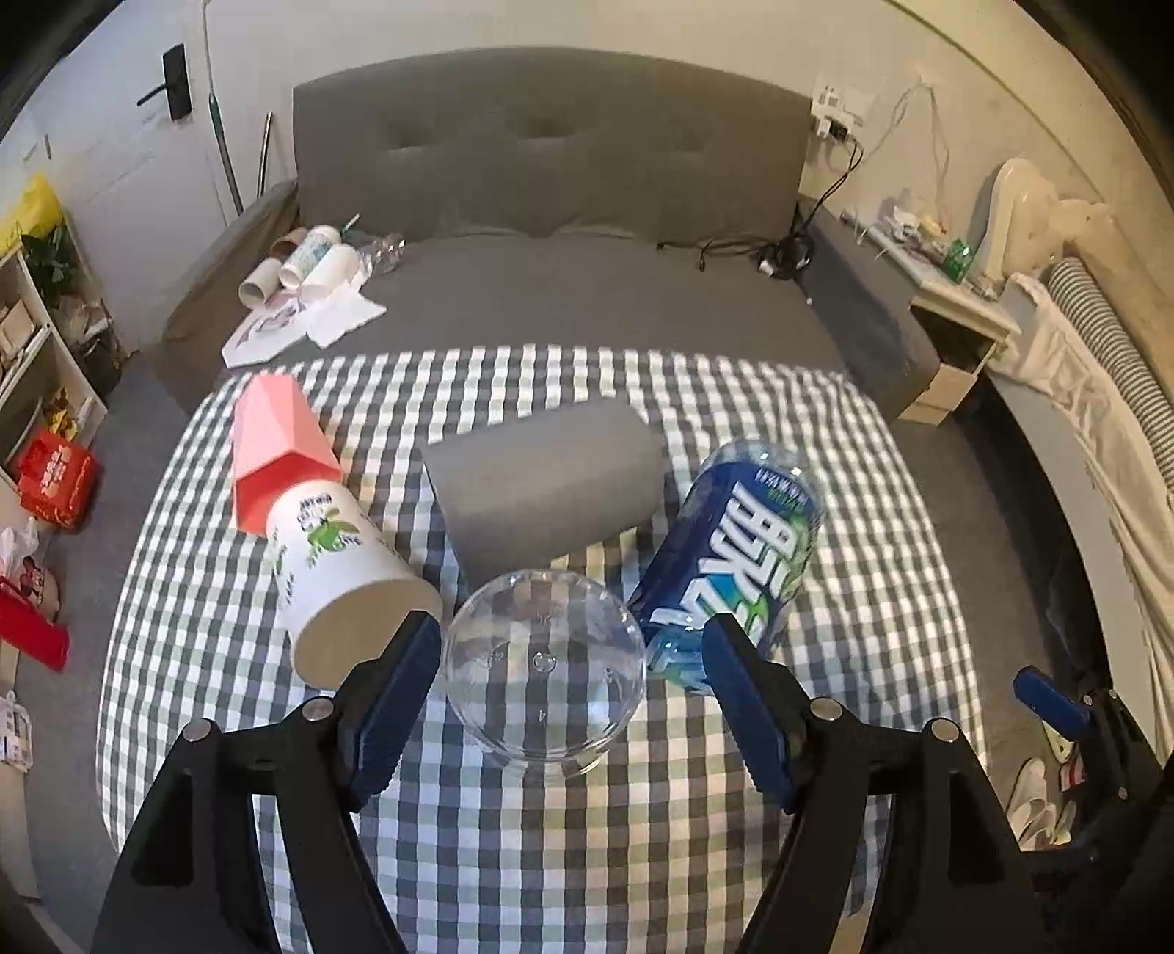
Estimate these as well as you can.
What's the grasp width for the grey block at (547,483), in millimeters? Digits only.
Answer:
65
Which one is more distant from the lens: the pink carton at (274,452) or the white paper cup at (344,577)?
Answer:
pink carton
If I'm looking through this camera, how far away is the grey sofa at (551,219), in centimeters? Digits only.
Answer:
84.5
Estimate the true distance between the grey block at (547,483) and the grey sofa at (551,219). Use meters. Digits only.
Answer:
0.899
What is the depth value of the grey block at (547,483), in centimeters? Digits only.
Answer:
18.4
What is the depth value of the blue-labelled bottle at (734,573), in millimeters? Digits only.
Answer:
164
